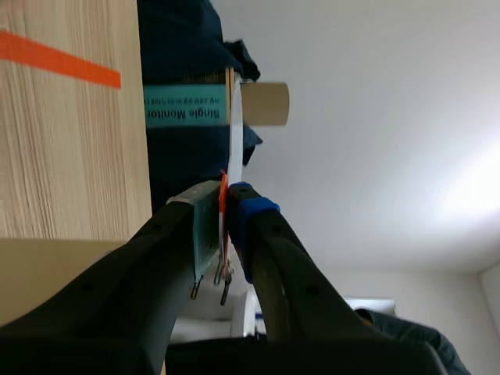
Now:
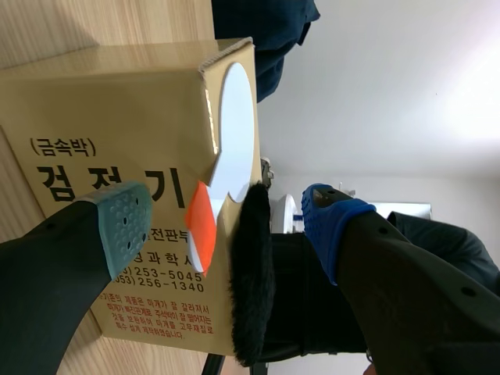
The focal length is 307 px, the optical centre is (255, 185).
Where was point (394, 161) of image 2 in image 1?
[354, 256]
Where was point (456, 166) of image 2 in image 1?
[413, 261]
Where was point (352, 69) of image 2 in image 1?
[306, 174]
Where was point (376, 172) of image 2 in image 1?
[337, 266]
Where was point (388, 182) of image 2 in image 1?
[350, 277]
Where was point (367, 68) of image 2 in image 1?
[320, 173]
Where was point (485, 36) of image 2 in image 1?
[418, 152]
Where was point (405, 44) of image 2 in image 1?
[351, 155]
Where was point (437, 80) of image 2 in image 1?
[384, 186]
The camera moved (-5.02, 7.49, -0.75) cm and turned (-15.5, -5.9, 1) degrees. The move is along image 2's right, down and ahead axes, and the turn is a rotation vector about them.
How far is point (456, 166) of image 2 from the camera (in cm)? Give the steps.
Same point in image 1: (413, 261)
Lens distortion: small
With the camera's turn undone = (413, 261) rotated by (15.5, 5.9, -1) degrees = (451, 175)
Parallax in y = 175 - 166 = 9 px, too small to triangulate
Depth by eye ~ 210.2 cm
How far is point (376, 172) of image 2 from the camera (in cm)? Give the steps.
Same point in image 1: (337, 266)
Lens distortion: small
With the camera's turn undone = (337, 266) rotated by (15.5, 5.9, -1) degrees = (369, 181)
Parallax in y = 181 - 172 = 9 px, too small to triangulate
Depth by eye ~ 235.0 cm
